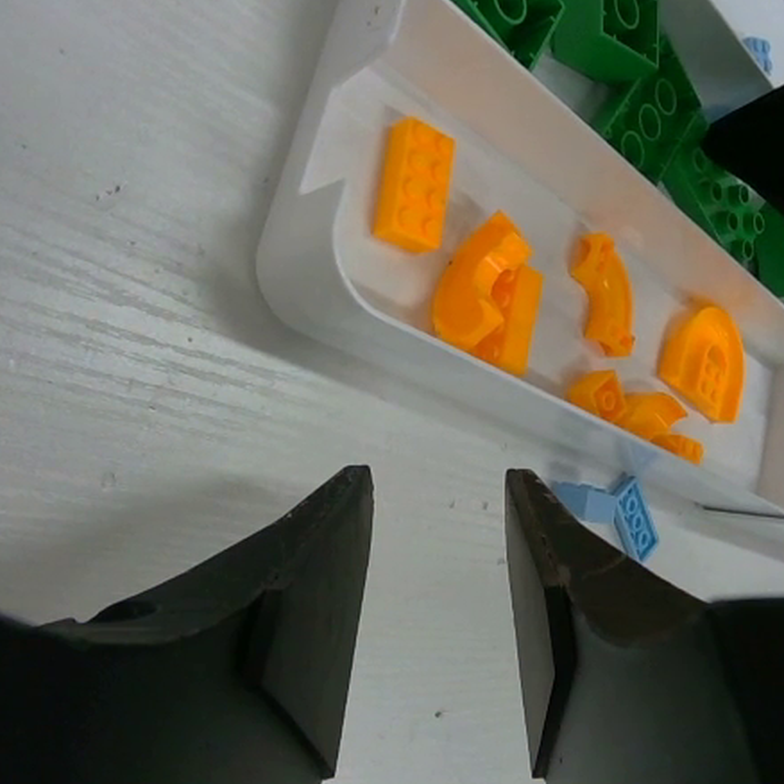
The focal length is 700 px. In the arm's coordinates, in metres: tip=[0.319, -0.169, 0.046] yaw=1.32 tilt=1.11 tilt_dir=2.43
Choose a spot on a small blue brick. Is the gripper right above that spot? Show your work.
Small blue brick: pixel (636, 528)
Going straight down, the gripper lands at: (337, 474)
Offset right in the picture ≈ 0.128 m
Offset up in the picture ≈ -0.027 m
Picture right, in the arm's axes = (cos(yaw), sin(yaw)) = (cos(1.32), sin(1.32)) = (0.248, 0.969)
Picture up, in the arm's axes = (-sin(yaw), cos(yaw)) = (-0.969, 0.248)
Move = offset right × picture right + offset up × picture up = 0.128 × (0.248, 0.969) + (-0.027) × (-0.969, 0.248) = (0.058, 0.117) m
New position = tip + move = (0.319, -0.169) + (0.058, 0.117) = (0.377, -0.052) m
Distance to move = √(0.058² + 0.117²) = 0.131 m
Lined up (within 0.02 m)? 0.131 ≥ 0.02, so no
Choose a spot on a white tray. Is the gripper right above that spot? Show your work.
White tray: pixel (548, 153)
Going straight down, the gripper lands at: (337, 474)
Offset right in the picture ≈ 0.060 m
Offset up in the picture ≈ 0.095 m
Picture right, in the arm's axes = (cos(yaw), sin(yaw)) = (cos(1.32), sin(1.32)) = (0.248, 0.969)
Picture up, in the arm's axes = (-sin(yaw), cos(yaw)) = (-0.969, 0.248)
Move = offset right × picture right + offset up × picture up = 0.060 × (0.248, 0.969) + 0.095 × (-0.969, 0.248) = (-0.077, 0.082) m
New position = tip + move = (0.319, -0.169) + (-0.077, 0.082) = (0.242, -0.087) m
Distance to move = √((-0.077)² + 0.082²) = 0.112 m
Lined up (within 0.02 m)? 0.112 ≥ 0.02, so no
